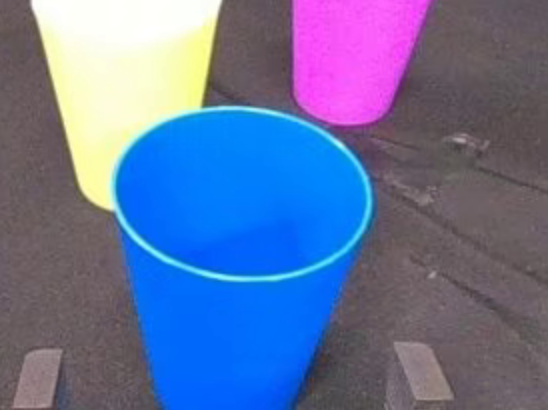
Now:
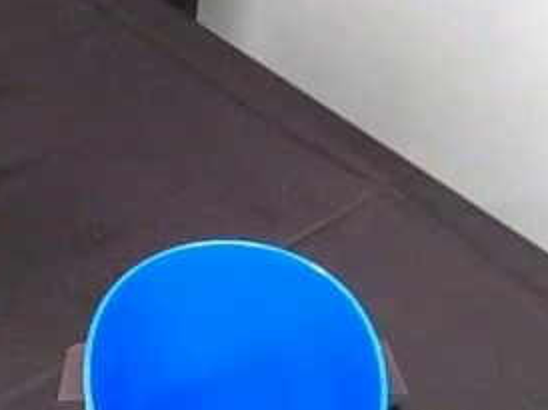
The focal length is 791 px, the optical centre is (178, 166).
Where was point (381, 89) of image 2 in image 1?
out of view
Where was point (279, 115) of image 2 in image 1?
out of view
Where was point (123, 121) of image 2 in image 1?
out of view
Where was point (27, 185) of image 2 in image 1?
out of view
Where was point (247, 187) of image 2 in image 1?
out of view
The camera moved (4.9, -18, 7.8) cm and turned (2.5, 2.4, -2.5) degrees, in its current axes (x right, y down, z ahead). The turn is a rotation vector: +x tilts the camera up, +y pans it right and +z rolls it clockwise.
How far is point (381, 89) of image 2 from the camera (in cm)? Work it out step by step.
Match in image 1: out of view, so can't triangulate
Depth by eye ≈ 88.3 cm
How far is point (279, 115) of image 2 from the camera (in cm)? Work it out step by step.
Match in image 1: out of view, so can't triangulate
Depth by eye ≈ 56.1 cm
